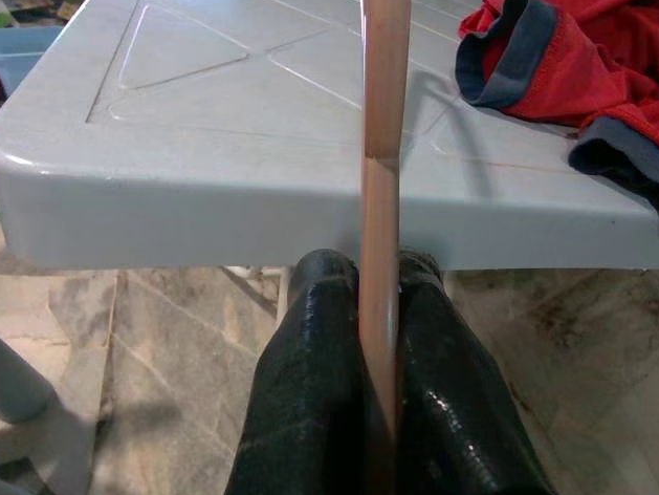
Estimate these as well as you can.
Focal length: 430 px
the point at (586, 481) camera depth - 88 cm.
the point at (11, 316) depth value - 88 cm.
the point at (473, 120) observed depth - 23 cm.
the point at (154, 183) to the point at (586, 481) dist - 108 cm.
